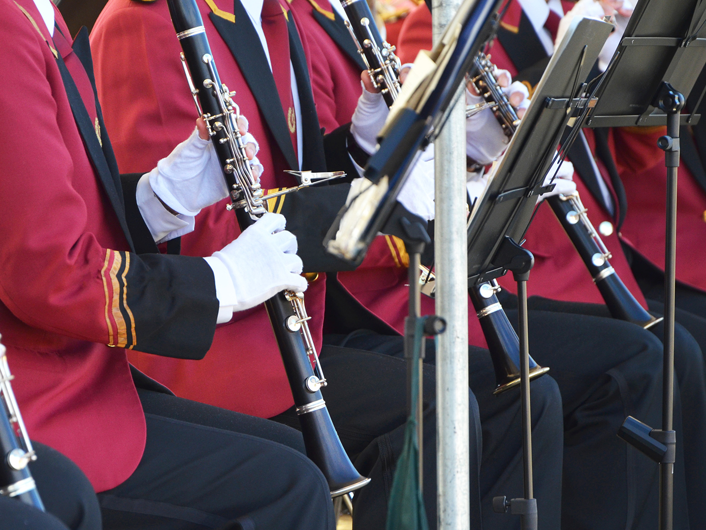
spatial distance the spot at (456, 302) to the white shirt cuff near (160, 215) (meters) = 0.5
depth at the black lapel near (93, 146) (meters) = 1.5
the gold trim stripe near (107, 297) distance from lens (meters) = 1.4
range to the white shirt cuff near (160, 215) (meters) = 1.7
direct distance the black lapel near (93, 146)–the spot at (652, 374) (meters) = 0.9
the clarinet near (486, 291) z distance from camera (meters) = 1.8
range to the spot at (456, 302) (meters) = 1.3
